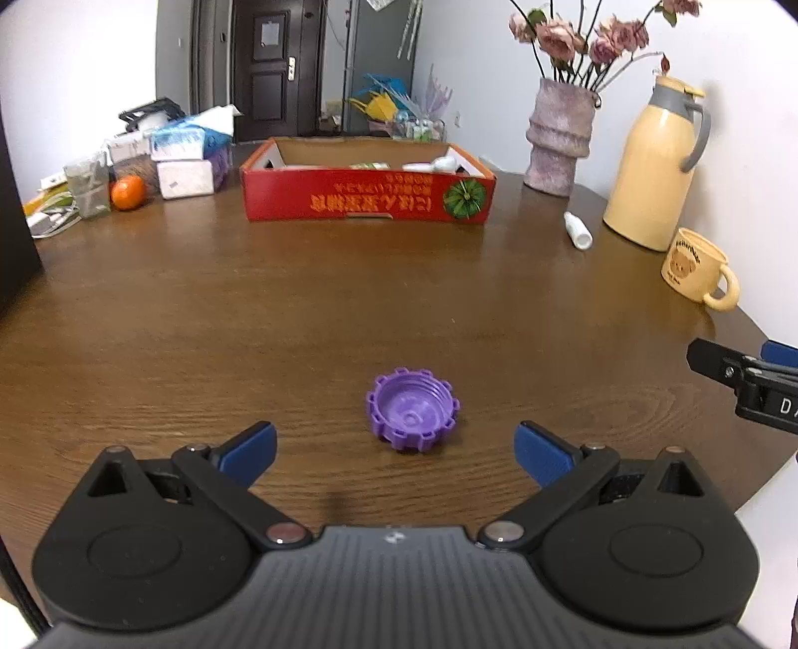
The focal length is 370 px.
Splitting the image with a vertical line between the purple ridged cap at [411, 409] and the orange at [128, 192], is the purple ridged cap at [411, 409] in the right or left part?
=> right
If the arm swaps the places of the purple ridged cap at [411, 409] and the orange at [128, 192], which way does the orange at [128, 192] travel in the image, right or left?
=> right
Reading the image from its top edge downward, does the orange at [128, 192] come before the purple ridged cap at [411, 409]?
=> yes
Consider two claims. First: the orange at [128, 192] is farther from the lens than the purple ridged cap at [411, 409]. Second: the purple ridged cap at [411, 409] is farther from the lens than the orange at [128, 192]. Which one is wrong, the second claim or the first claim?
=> the second claim
